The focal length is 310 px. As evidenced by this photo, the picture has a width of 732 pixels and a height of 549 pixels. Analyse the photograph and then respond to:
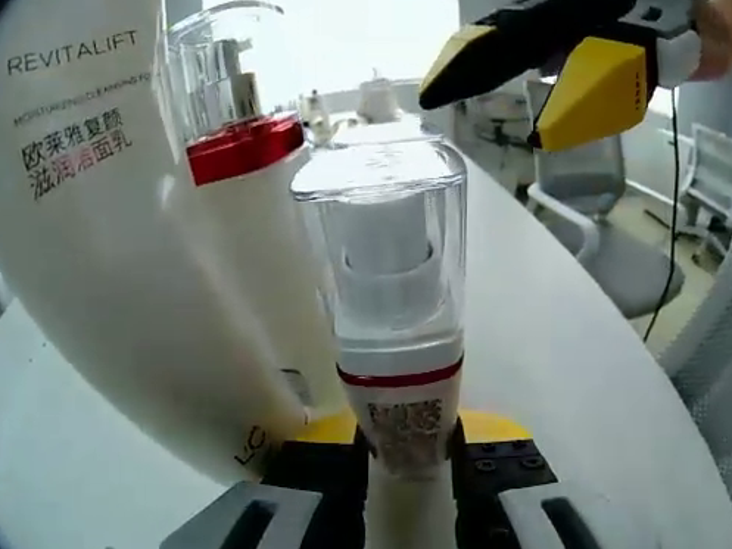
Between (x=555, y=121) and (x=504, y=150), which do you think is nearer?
(x=555, y=121)

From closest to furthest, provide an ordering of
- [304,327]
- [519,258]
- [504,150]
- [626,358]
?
[304,327] → [626,358] → [519,258] → [504,150]

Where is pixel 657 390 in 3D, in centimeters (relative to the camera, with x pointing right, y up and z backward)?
(15.7, -6.4, -10.5)

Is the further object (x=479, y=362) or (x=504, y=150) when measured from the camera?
(x=504, y=150)

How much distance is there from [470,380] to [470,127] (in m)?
2.049

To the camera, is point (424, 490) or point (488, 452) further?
point (424, 490)

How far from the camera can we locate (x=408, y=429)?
75 millimetres

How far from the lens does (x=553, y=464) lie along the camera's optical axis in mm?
98

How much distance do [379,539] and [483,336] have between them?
0.404 ft

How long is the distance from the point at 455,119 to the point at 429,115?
17.8 cm

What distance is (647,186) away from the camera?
1706mm

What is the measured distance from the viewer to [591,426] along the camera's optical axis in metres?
0.106

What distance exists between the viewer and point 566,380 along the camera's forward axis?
131 millimetres

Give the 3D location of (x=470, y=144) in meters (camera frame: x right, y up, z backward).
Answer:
(0.685, 0.878, -1.888)

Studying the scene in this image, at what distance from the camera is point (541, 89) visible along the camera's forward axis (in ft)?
2.251

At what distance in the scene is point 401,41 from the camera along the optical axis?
5.392ft

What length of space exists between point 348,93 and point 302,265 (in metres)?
2.053

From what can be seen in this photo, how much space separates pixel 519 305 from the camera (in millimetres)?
183

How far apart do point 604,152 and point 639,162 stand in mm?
1725

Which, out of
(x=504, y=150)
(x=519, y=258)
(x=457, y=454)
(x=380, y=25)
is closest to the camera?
(x=457, y=454)

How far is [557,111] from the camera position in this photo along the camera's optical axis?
2.39 inches

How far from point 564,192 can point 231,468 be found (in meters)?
1.082

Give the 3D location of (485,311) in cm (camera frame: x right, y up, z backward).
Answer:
(7.4, -2.3, -18.4)
